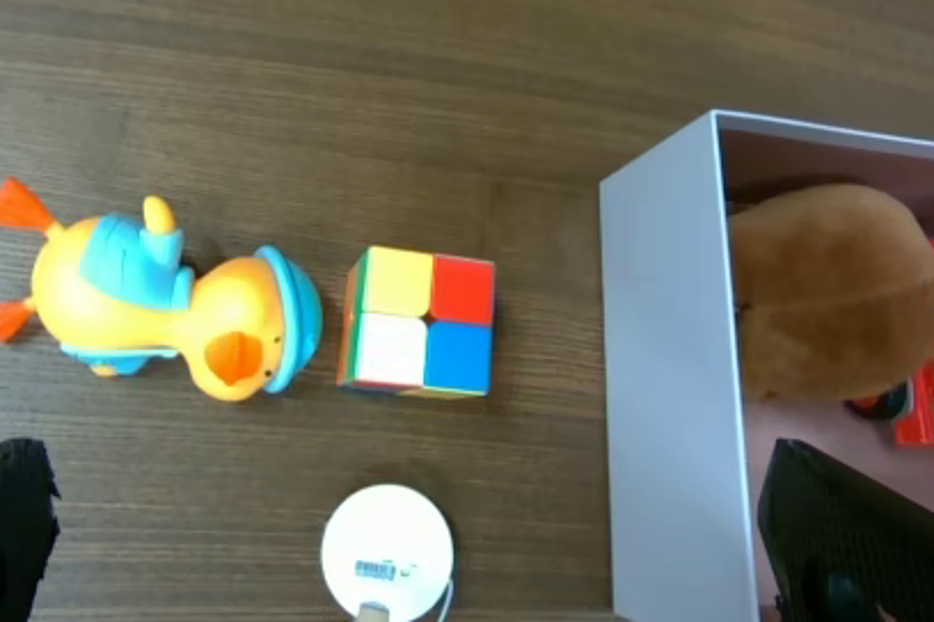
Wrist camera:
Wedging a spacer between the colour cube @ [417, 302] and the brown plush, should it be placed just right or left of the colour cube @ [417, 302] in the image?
right
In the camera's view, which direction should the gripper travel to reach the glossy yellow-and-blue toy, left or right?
left
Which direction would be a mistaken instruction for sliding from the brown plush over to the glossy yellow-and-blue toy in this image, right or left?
right
